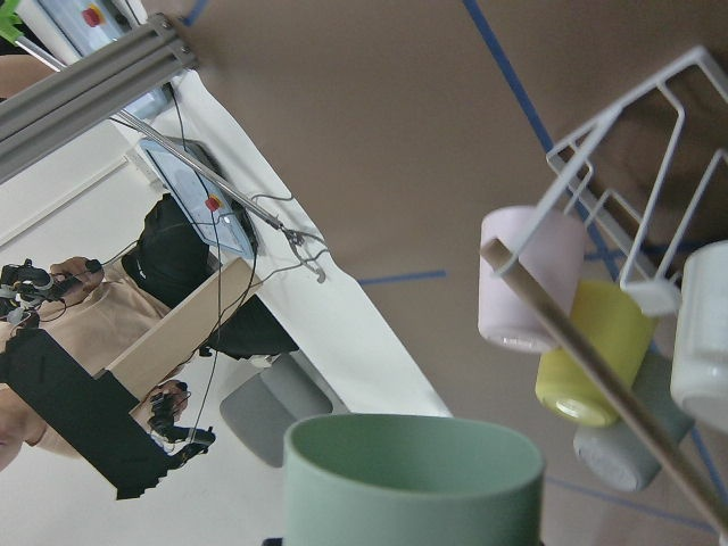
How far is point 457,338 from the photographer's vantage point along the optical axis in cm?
72.5

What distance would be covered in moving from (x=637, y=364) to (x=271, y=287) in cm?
106.5

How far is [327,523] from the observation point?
12.0cm

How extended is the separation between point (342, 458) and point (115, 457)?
1167 mm

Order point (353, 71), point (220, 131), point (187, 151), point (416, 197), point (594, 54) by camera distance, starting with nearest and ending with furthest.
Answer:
point (594, 54) → point (353, 71) → point (416, 197) → point (220, 131) → point (187, 151)

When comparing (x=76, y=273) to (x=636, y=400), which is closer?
(x=636, y=400)

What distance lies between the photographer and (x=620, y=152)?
39.9 cm

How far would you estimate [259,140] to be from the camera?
707 millimetres

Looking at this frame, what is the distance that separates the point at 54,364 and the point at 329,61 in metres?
0.932

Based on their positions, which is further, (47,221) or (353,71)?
(47,221)

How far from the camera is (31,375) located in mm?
1077

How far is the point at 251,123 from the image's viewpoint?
0.689 m

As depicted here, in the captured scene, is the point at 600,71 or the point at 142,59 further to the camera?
the point at 142,59

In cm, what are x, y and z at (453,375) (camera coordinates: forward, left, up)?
(80.6, -13.5, -15.2)

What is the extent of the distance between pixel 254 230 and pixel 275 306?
311 mm

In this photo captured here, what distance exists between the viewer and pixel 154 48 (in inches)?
24.59

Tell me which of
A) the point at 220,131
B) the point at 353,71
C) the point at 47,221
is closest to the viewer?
the point at 353,71

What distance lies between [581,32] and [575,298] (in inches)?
7.23

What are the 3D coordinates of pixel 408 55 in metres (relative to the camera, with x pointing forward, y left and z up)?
(0.462, -0.039, 0.193)

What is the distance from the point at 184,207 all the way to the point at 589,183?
103.3cm

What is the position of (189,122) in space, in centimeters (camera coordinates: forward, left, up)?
(102.2, 33.8, 29.7)

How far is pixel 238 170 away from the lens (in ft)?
3.360

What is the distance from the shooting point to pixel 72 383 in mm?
1117
